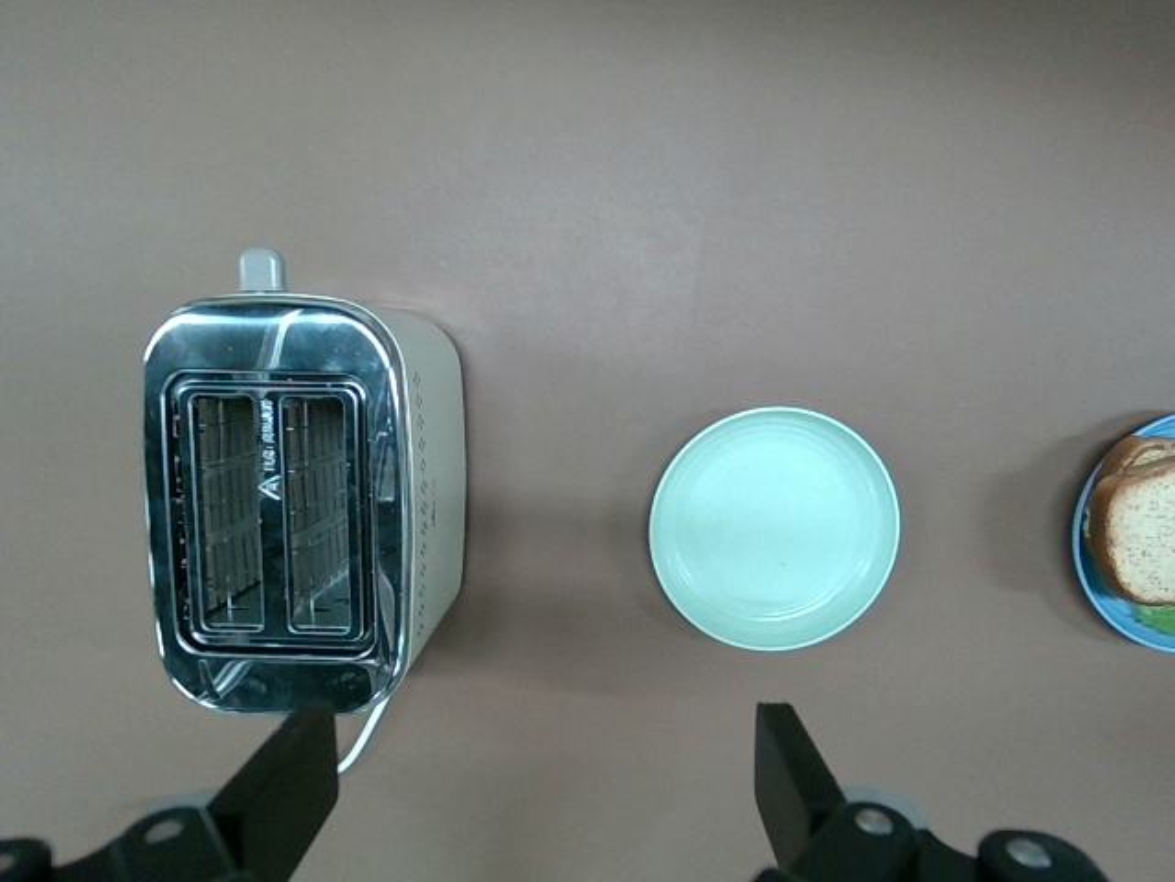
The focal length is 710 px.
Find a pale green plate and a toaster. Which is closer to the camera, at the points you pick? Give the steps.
Pale green plate: pixel (773, 522), depth ≈ 58.4 cm
Toaster: pixel (303, 414), depth ≈ 42.5 cm
Compare the depths: 42.5 < 58.4
Answer: toaster
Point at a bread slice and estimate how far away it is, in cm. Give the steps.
Position in the image: (1131, 504)
Edge pixels: (1131, 469), (1131, 599)
Span in pixels = 599 - 469 = 130 px
Real span ≈ 9.6 cm
Distance from the camera = focal length × real span / span in pixels = 710 × 9.6 / 130 = 52.4 cm
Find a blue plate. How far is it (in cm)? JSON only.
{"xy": [1115, 607], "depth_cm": 57.5}
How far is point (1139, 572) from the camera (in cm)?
52.0
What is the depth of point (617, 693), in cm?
61.1
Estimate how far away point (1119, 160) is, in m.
0.545
